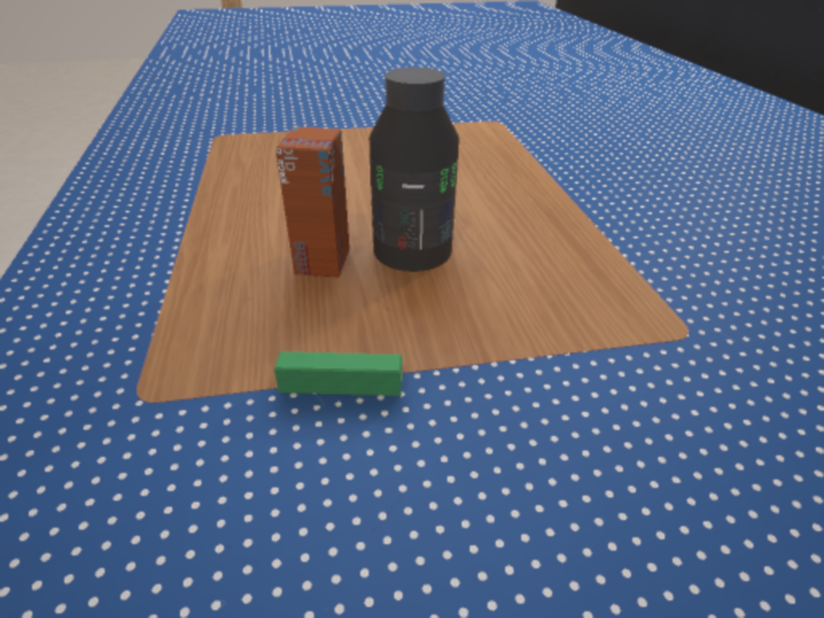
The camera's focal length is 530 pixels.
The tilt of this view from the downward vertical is 52°.
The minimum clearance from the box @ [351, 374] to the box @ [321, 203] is 78 millimeters.
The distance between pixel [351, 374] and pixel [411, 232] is 100 millimeters.
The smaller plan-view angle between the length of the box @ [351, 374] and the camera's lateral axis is 1°.
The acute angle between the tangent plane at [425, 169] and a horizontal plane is 89°.
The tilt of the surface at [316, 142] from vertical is 88°.
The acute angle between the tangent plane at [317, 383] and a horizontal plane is 90°.
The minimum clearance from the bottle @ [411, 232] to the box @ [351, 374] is 86 millimeters.
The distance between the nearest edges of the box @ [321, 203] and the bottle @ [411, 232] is 14 millimeters.
